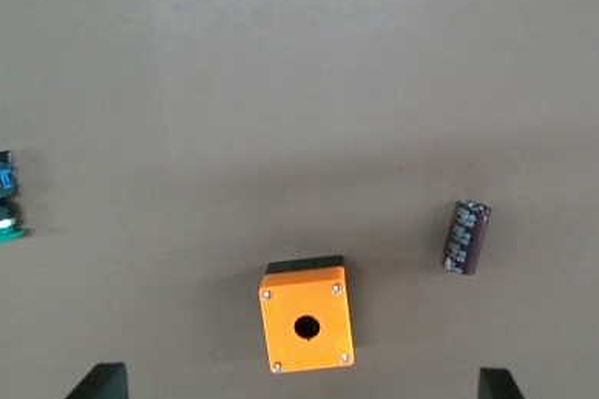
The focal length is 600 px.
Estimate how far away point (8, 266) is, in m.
0.554
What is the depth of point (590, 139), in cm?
54.0
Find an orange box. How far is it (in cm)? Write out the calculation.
Pixel: (301, 293)
Opposite edges: (299, 259), (311, 368)
Size in the image = √((311 - 299)² + (368 - 259)²) = 110 px
Actual size ≈ 9.6 cm
Distance from the camera = focal length × actual size / size in the image = 600 × 9.6 / 110 = 52.4 cm
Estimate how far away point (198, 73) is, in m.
0.522
